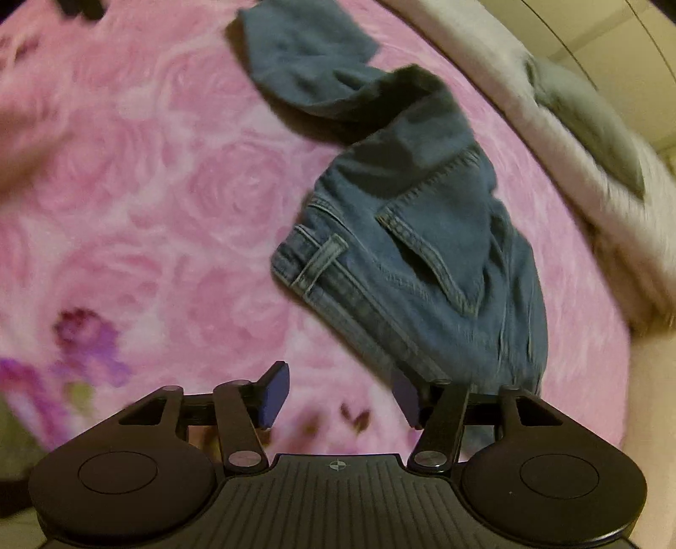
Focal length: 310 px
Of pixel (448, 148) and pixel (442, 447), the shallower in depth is pixel (442, 447).
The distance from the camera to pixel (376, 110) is 25.9 centimeters.
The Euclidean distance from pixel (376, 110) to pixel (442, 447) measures 28.8 centimeters.
